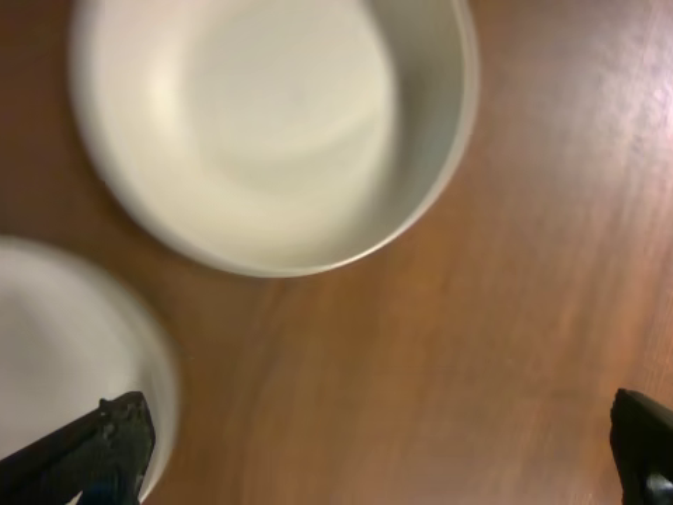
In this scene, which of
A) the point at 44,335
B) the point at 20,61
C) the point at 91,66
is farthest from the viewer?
the point at 44,335

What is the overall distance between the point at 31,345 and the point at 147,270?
0.104 metres

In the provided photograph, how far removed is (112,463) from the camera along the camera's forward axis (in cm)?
8.8

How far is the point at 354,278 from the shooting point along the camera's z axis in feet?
0.988

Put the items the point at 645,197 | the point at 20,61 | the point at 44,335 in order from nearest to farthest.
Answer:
the point at 645,197, the point at 20,61, the point at 44,335

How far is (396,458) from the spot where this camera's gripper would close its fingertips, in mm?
257

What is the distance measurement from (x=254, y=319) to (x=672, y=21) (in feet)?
1.051

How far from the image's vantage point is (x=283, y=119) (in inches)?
11.29

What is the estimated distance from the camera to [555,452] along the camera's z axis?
1.020 ft

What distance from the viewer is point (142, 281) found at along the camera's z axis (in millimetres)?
315

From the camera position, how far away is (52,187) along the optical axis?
0.309m

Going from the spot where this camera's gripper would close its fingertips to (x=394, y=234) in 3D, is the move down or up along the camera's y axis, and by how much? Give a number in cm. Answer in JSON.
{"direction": "up", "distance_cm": 4.5}

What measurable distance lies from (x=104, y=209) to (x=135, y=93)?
0.082m

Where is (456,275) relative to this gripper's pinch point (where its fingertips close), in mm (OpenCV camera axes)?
(72, -19, 200)

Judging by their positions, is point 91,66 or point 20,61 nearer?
point 91,66

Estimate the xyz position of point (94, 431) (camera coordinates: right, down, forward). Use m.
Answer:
(-0.042, 0.031, 0.083)

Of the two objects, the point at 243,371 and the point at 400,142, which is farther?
the point at 243,371

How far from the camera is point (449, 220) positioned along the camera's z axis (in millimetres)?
289

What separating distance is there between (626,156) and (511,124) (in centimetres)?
7.6

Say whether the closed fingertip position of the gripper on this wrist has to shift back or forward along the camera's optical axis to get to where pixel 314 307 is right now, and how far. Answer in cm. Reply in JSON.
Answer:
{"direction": "forward", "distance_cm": 21.3}

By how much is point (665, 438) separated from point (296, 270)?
0.702 ft

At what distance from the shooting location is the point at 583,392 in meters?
0.301

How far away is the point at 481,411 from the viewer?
1.018 ft

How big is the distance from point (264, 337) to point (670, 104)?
0.300 m

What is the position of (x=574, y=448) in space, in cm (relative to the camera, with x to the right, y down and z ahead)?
(16.9, 13.9, 30.9)

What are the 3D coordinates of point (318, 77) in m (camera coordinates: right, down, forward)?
(-0.010, -0.107, 0.280)

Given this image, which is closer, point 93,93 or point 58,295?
point 93,93
